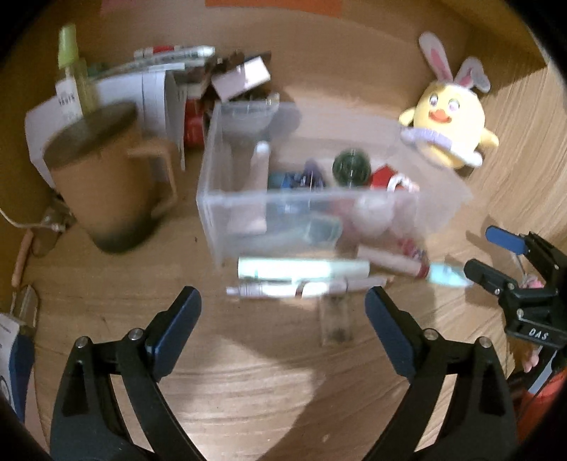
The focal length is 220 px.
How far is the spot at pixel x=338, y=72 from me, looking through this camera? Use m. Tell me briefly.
From the lens, the spot at pixel x=338, y=72 is about 0.298 m away.
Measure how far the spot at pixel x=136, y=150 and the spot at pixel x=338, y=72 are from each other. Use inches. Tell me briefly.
Going straight from the spot at pixel x=136, y=150 to the spot at pixel x=338, y=72 covers 13.6 in.
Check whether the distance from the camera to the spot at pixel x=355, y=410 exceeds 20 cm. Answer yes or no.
no
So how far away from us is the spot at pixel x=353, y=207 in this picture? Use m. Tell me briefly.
The estimated depth of the spot at pixel x=353, y=207 from the camera is 0.144 m.
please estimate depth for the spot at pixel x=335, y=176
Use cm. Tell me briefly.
The camera is separated from the spot at pixel x=335, y=176 by 22.1 cm.
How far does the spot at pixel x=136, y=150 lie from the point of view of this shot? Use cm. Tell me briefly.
Relative to the camera, the spot at pixel x=136, y=150 sits at a depth of 11.9 cm.
